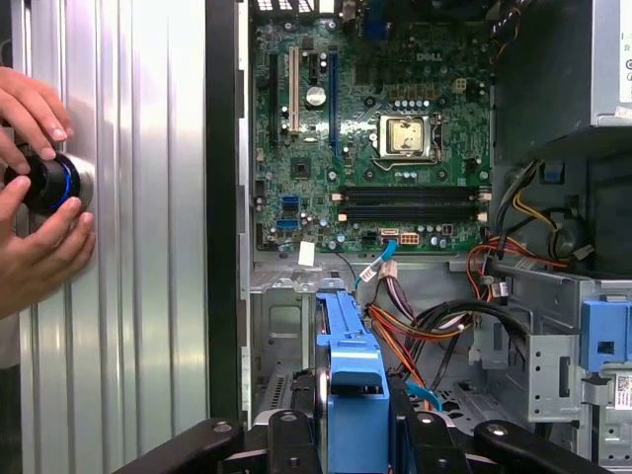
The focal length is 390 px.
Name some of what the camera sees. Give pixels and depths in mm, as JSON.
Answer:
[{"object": "black-and-blue knob", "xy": [49, 183], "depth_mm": 385}, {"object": "blue carrier", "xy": [351, 380], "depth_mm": 130}, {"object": "ribbed metal table", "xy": [138, 247], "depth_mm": 434}]

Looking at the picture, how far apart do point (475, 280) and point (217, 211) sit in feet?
0.918

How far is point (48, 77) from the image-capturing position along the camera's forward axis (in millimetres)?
427

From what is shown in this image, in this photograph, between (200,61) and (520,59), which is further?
(200,61)

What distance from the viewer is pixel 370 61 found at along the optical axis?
405 millimetres

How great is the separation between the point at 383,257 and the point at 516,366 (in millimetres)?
158

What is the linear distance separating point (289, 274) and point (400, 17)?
250 millimetres

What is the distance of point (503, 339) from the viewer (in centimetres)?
36.8

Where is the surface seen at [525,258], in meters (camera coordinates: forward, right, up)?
(0.368, 0.199, -0.016)

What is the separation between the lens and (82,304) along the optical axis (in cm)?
43.5

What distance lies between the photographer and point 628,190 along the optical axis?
1.161 ft

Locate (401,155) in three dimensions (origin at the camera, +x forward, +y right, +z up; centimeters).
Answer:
(40.2, 8.8, 8.9)

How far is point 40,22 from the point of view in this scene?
0.427 meters

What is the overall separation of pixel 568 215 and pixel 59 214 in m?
0.522

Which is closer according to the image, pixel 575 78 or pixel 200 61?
pixel 575 78

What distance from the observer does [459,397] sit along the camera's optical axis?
1.317ft

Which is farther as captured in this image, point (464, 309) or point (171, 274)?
point (171, 274)

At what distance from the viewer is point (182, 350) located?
0.435 meters
